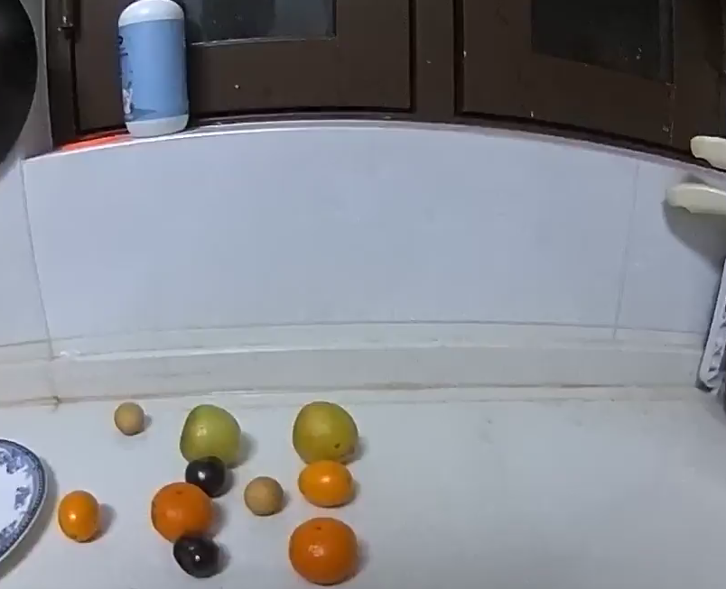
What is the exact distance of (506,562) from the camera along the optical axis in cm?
30.9

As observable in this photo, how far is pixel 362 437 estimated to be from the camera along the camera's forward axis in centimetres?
44.6

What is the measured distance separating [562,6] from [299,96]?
0.30 metres

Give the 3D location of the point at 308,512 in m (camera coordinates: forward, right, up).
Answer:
(0.350, -0.036, -0.145)

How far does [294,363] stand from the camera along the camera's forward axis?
1.695 ft

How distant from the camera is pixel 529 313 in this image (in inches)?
21.45

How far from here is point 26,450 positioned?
1.266 feet

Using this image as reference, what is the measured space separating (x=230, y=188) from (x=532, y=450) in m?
0.34

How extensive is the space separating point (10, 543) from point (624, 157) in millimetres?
613

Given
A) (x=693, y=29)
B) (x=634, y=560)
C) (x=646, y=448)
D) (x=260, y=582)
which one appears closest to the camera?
(x=260, y=582)

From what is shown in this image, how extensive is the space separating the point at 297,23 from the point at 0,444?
0.48 metres

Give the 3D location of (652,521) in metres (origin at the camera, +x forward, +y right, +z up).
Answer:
(0.347, 0.219, -0.153)

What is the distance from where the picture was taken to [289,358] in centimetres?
51.4

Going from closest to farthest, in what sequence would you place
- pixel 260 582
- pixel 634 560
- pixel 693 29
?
pixel 260 582 → pixel 634 560 → pixel 693 29

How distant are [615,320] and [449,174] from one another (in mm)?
238

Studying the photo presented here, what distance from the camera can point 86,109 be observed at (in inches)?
19.61

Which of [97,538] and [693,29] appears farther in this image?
[693,29]

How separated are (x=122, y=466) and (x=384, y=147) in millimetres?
346

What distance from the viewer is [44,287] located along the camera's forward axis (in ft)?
1.57

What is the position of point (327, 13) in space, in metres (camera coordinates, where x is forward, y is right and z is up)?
(0.509, -0.028, 0.287)

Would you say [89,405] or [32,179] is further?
[89,405]

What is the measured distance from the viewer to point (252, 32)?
19.97 inches

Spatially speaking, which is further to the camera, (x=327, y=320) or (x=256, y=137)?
(x=327, y=320)
